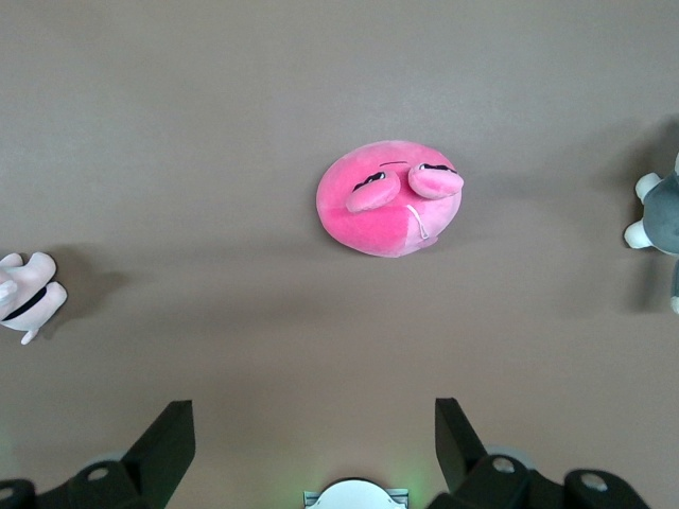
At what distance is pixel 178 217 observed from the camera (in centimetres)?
64.0

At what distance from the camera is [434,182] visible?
1.434 feet

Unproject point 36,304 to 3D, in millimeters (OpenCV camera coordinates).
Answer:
(-469, 75, 625)

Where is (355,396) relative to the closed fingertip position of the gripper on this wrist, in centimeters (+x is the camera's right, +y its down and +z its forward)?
(3.4, 17.7, 52.9)

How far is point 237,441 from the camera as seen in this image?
2.354 ft

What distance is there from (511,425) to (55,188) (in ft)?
2.75

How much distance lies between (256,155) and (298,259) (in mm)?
171

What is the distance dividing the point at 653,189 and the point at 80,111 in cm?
84.8

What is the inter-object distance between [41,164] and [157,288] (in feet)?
0.84

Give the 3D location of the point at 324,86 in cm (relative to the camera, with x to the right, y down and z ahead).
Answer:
(-2.6, -24.7, 59.6)

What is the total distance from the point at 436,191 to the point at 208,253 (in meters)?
0.38

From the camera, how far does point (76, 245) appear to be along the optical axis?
654 mm

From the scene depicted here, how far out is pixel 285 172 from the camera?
24.49 inches

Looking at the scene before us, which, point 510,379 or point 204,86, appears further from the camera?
point 510,379

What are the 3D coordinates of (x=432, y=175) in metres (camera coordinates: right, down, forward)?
(0.096, -0.086, 0.435)

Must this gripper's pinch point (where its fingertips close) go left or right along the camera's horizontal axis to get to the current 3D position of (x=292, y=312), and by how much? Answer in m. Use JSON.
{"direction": "left", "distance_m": 0.070}

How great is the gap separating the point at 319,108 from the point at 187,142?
20.7 cm

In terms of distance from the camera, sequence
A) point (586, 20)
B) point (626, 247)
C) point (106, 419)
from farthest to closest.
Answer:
1. point (106, 419)
2. point (626, 247)
3. point (586, 20)

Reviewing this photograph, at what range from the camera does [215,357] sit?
687mm

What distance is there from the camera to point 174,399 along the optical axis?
0.70m

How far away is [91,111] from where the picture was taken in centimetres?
61.1

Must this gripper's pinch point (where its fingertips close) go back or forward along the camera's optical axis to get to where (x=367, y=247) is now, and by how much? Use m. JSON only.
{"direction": "forward", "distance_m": 0.370}

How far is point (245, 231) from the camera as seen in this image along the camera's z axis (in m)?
0.64

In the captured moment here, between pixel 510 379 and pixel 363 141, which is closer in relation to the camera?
pixel 363 141

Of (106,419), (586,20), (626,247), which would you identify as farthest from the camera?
(106,419)

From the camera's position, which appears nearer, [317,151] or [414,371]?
[317,151]

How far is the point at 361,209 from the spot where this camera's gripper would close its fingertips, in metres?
0.30
